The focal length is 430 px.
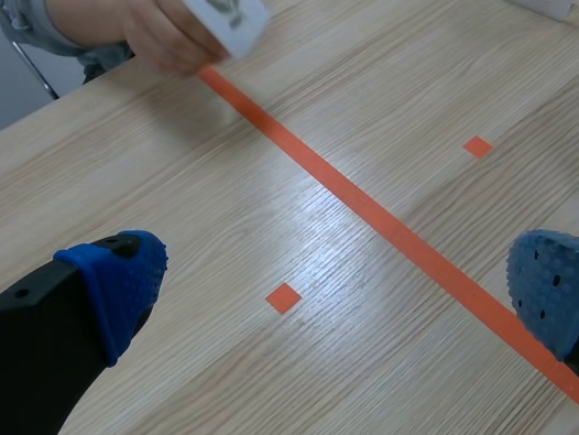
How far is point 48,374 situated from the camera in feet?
0.26

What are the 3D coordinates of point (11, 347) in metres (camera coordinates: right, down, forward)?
(-0.045, 0.021, 0.071)

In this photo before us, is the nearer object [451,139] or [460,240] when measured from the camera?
[460,240]

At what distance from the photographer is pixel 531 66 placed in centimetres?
39.7

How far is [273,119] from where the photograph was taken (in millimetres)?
420

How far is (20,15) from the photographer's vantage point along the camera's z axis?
480mm

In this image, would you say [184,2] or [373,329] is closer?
[373,329]

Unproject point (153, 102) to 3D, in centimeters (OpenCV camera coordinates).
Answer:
(-14.4, -12.1, 46.6)

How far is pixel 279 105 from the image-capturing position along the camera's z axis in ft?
1.40

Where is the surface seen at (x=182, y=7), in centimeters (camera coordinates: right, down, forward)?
(-8.4, -16.5, 34.6)

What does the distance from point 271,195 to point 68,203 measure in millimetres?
196

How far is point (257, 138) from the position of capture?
41.1 cm

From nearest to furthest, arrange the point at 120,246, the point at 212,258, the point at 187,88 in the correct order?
1. the point at 120,246
2. the point at 212,258
3. the point at 187,88

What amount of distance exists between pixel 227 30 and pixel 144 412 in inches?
11.11

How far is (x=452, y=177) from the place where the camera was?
349 millimetres

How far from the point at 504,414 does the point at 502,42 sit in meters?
0.34

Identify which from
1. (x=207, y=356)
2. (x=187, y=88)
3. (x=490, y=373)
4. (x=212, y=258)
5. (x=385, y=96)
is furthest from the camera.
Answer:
(x=187, y=88)

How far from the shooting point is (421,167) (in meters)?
0.36

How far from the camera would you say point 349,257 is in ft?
1.08

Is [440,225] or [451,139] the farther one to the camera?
[451,139]

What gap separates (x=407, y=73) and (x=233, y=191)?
20.3 cm

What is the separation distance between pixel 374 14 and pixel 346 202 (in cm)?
24.2

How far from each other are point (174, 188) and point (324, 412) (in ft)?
0.76
